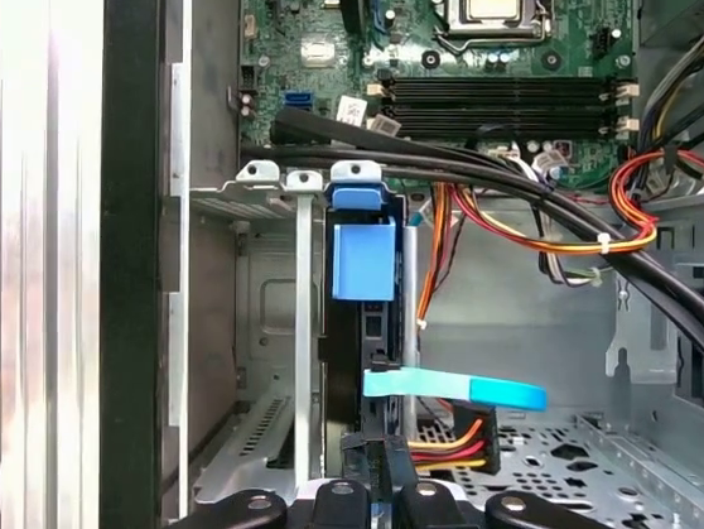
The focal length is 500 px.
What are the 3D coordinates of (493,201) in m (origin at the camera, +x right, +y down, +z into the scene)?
(0.093, -0.041, 0.326)

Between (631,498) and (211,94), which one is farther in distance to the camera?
(211,94)

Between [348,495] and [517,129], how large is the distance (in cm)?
25.7

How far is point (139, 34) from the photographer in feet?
0.517

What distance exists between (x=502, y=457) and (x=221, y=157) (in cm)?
22.9

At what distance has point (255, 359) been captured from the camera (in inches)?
12.99

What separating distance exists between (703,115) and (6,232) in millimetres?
453

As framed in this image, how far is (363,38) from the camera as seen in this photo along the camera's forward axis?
30.9 centimetres

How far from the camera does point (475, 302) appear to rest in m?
0.330

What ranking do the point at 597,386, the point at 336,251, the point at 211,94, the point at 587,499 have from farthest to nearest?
1. the point at 597,386
2. the point at 211,94
3. the point at 587,499
4. the point at 336,251

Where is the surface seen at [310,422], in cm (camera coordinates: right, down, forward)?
(-1.5, 5.6, 17.9)

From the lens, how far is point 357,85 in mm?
314

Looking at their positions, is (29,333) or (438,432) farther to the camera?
(29,333)

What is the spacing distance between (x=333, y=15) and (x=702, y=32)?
0.223 m

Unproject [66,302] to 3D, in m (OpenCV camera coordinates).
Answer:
(-0.196, 0.026, 0.337)

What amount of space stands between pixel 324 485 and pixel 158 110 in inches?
4.84

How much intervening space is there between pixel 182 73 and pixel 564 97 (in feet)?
0.779

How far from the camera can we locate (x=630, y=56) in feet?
1.016

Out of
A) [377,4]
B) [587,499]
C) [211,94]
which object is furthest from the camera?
[377,4]

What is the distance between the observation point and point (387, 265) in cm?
17.2

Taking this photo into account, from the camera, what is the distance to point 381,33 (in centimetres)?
31.1

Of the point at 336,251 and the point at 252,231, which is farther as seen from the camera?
the point at 252,231

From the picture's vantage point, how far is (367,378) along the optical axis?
0.164m
